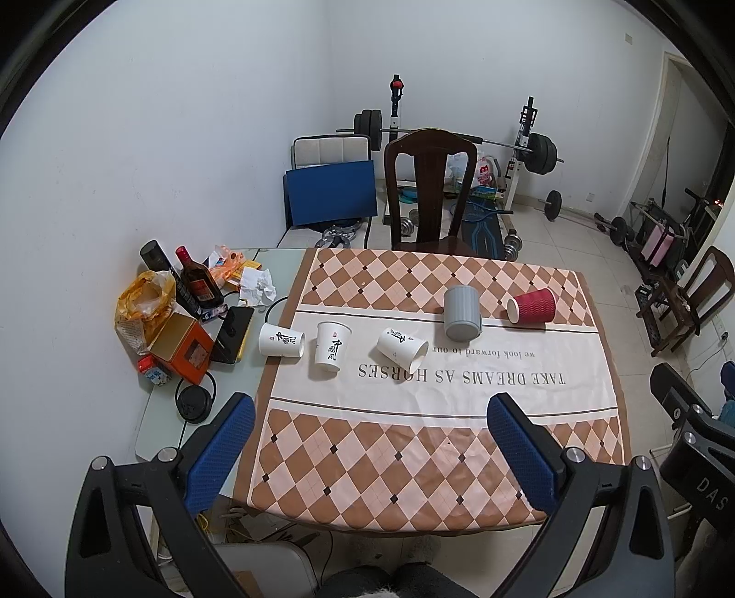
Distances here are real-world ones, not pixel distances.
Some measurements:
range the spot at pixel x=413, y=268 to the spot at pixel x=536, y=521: 2.2 ft
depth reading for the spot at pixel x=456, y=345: 2.0 ft
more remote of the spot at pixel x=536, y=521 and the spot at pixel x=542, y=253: The spot at pixel x=542, y=253
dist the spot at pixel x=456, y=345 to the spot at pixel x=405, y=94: 6.6 ft
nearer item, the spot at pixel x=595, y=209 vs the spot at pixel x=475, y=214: The spot at pixel x=475, y=214
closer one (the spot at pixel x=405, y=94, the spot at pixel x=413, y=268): The spot at pixel x=413, y=268
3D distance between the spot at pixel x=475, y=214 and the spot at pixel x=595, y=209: 5.5 ft
